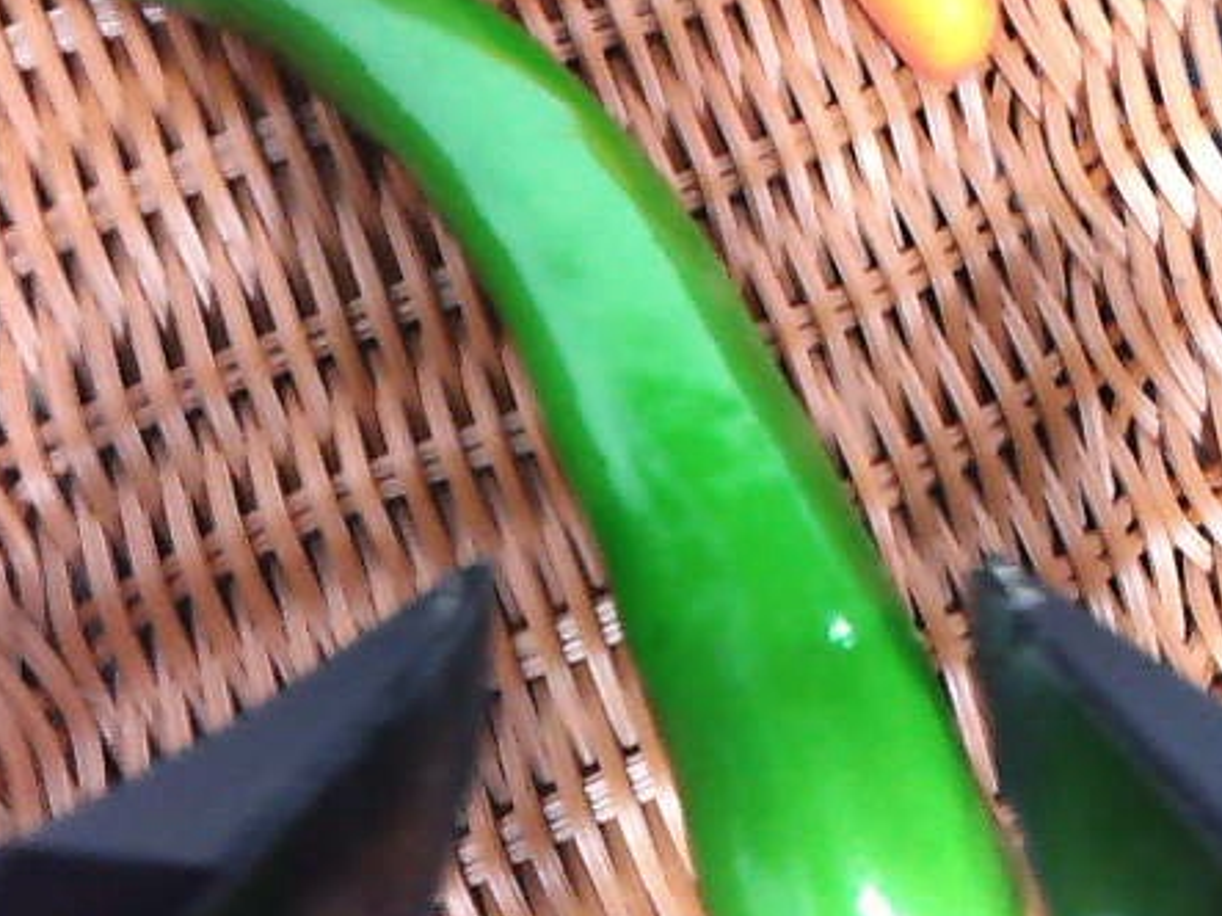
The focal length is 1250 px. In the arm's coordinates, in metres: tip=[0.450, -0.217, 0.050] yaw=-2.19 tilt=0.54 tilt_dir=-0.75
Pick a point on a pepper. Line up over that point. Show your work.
Pepper: pixel (635, 404)
Where the gripper would land: (734, 600)
Error right in the picture ≈ -0.010 m
Error up in the picture ≈ 0.020 m
Picture right, in the arm's axes = (cos(yaw), sin(yaw)) = (cos(-2.19), sin(-2.19)) = (-0.580, -0.814)
Picture up, in the arm's axes = (-sin(yaw), cos(yaw)) = (0.814, -0.580)
Move = error right × picture right + error up × picture up = -0.010 × (-0.580, -0.814) + 0.020 × (0.814, -0.580) = (0.022, -0.003) m
New position = tip + move = (0.450, -0.217) + (0.022, -0.003) = (0.472, -0.220) m
Length of the move = √(0.022² + (-0.003)²) = 0.022 m
Lined up already (within 0.02 m)? 0.022 ≥ 0.02, so no
